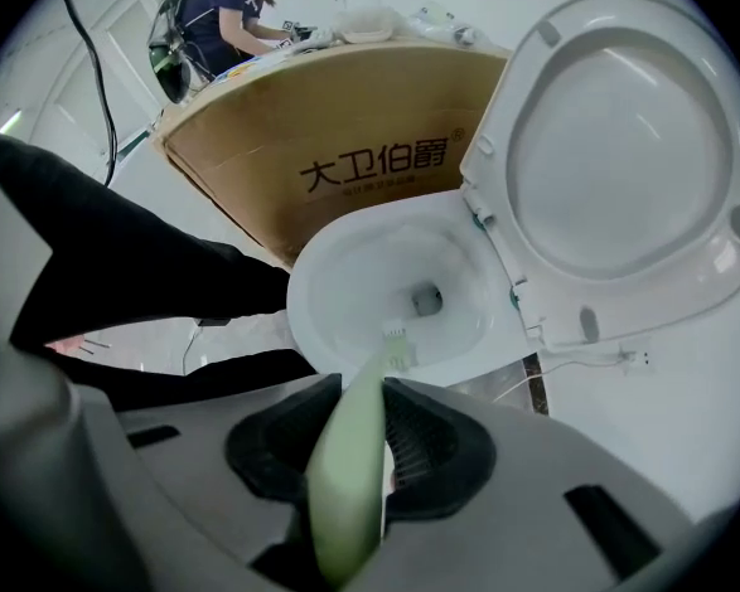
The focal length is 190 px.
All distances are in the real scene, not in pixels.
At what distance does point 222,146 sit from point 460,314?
59.5 cm

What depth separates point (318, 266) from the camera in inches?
14.14

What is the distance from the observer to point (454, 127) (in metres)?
0.308

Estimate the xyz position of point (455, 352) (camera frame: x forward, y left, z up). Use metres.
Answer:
(0.310, -0.149, -0.098)

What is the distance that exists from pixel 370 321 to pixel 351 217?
0.778 feet

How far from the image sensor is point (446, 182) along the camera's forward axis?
456 mm

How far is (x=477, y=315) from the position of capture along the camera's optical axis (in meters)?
0.358

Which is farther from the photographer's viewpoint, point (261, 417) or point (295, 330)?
point (295, 330)

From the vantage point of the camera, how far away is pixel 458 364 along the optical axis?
0.279 m

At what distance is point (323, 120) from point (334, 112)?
2.5 centimetres

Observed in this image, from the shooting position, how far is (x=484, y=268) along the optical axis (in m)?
0.327

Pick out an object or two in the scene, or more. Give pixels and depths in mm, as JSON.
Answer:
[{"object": "brown cardboard box", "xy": [252, 159], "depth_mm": 286}, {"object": "toilet bowl", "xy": [341, 301], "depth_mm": 418}]

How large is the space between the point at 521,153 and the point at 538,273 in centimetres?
18.0

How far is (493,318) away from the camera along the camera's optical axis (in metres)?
0.296

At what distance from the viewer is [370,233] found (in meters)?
0.396

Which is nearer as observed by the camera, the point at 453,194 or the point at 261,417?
the point at 261,417

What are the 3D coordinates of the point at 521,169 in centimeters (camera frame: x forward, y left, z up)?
(20.5, -22.5, 18.4)

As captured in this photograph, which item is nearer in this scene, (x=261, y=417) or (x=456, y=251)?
(x=261, y=417)
